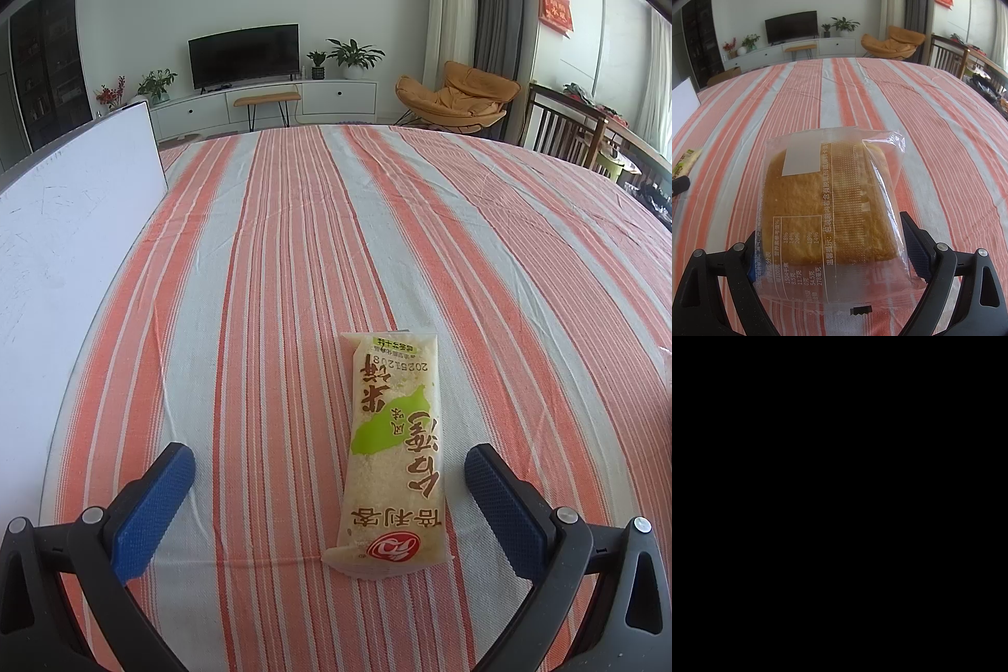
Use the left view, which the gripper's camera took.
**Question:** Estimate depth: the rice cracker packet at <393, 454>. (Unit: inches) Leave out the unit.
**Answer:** 3.7

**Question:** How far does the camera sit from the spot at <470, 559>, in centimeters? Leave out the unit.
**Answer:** 8.4

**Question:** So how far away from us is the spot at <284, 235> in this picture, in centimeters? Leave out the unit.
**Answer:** 19.8

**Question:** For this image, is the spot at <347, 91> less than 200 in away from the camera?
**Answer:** yes

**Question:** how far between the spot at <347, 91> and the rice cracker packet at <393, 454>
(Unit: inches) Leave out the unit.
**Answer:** 107.3

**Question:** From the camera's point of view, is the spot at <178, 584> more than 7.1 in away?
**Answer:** no

